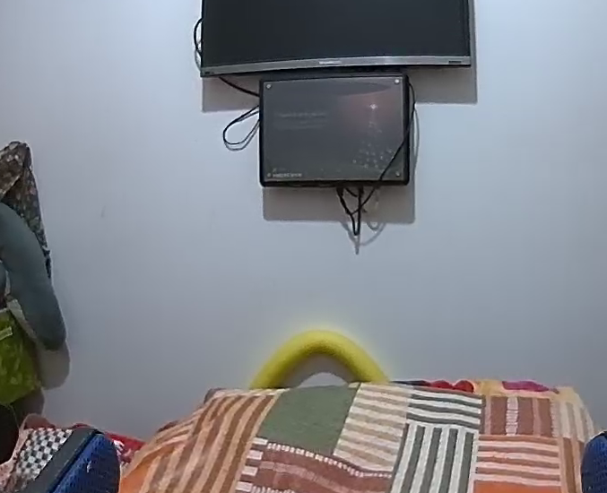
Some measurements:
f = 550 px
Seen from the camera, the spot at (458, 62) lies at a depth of 1.3 metres.
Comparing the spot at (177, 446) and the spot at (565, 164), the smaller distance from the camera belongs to the spot at (177, 446).
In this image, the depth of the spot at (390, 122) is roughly 1.4 metres.
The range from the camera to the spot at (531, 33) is 1.3 metres.
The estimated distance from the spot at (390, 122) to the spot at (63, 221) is 1.1 metres.
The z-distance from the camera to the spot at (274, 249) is 1.5 metres.
